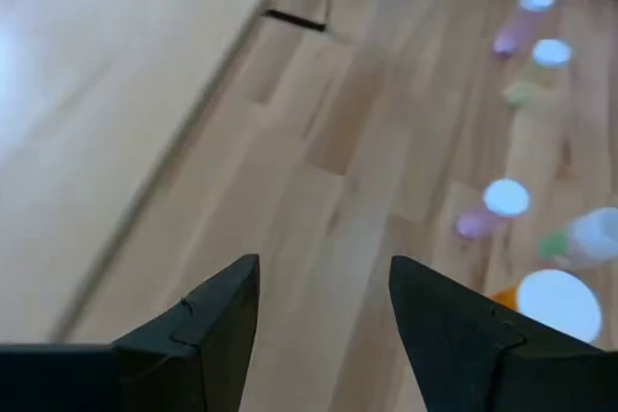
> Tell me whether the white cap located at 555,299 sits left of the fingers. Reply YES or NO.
NO
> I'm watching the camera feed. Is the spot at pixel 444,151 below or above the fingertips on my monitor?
In the frame, the spot at pixel 444,151 is above the fingertips.
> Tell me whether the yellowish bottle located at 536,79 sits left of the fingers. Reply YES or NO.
NO
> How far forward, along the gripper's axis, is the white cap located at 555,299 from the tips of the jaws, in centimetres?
Around 9.0 centimetres to go.
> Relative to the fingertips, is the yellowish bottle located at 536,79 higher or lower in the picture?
The yellowish bottle located at 536,79 is higher in the picture.
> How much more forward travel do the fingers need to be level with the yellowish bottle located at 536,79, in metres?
About 0.248 metres, forward only.
